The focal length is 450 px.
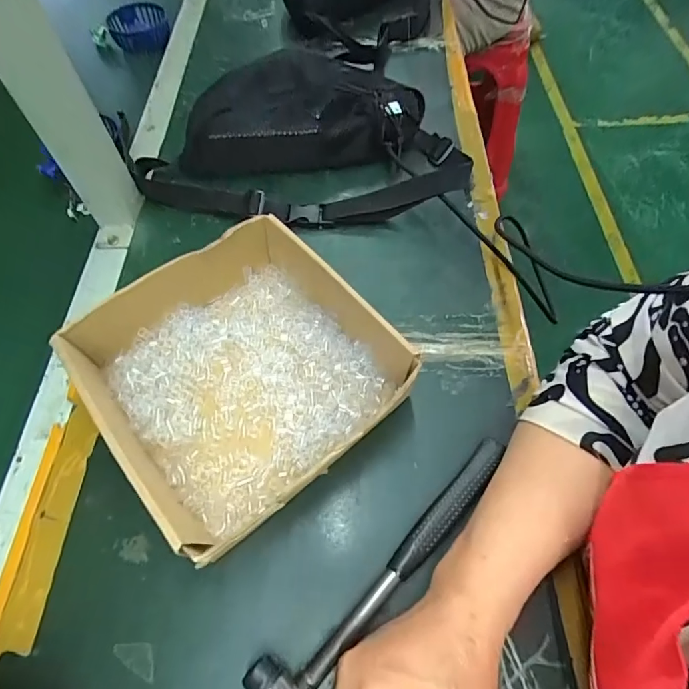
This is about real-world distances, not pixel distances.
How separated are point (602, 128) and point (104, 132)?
5.554ft

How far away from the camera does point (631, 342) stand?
30.8 centimetres

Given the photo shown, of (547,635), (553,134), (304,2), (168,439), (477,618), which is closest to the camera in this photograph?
(477,618)

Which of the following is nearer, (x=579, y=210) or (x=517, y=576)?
(x=517, y=576)

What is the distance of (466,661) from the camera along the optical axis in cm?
24.6

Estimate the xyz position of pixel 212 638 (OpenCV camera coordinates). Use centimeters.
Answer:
(-8.8, 19.7, 30.5)

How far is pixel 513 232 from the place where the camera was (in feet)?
1.71

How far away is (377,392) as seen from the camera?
383 millimetres

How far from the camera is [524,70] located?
3.808 feet

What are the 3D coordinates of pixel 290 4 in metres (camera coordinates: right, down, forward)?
(-0.072, -0.457, 0.612)

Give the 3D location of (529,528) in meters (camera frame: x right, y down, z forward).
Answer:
(0.119, 0.118, 0.293)

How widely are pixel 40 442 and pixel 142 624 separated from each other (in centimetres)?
16.9

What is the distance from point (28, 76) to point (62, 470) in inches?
12.05

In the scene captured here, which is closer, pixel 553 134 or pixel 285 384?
pixel 285 384

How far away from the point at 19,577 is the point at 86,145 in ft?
1.16

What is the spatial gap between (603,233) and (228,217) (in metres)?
1.33

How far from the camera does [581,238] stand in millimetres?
1479

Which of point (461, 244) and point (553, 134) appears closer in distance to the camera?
point (461, 244)

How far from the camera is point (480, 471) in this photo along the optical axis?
0.35 metres

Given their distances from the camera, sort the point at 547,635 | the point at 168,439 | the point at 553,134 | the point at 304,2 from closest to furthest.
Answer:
the point at 547,635 < the point at 168,439 < the point at 304,2 < the point at 553,134

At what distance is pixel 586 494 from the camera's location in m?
0.29

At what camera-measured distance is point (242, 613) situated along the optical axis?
1.026 ft

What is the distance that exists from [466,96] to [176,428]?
0.53 m
